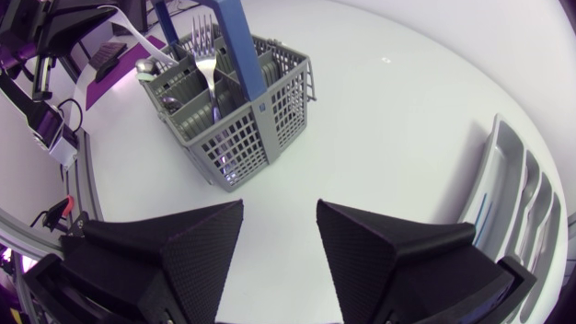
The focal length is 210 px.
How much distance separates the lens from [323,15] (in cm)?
50.4

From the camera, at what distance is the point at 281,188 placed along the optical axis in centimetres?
25.6

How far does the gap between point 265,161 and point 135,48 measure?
2.565 feet

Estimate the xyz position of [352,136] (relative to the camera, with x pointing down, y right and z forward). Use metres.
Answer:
(-0.035, 0.092, 0.285)

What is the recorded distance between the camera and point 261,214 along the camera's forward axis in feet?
0.79

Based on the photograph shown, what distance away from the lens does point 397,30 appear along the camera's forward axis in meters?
0.45

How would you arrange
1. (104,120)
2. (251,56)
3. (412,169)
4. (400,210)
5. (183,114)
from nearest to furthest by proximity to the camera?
(251,56) < (183,114) < (400,210) < (412,169) < (104,120)

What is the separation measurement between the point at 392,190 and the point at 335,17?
526 millimetres

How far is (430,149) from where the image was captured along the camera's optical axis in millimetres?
263

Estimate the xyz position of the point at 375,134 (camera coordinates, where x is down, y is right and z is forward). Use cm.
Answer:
(-3.8, 12.7, 28.3)

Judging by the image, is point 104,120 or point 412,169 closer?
point 412,169

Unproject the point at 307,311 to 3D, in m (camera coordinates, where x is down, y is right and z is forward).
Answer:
(0.161, 0.022, 0.182)

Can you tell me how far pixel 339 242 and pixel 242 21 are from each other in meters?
0.14

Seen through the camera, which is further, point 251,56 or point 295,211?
point 295,211

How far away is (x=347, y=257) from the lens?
69 millimetres

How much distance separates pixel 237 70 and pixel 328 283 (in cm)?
22.2

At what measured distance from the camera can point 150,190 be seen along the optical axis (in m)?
0.27

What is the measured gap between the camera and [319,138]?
0.29 metres

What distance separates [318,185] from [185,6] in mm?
1106

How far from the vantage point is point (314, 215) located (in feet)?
0.77

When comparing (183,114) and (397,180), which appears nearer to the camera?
(183,114)

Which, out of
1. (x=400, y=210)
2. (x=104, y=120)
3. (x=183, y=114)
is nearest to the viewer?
(x=183, y=114)

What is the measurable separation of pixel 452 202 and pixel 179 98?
15.19 inches
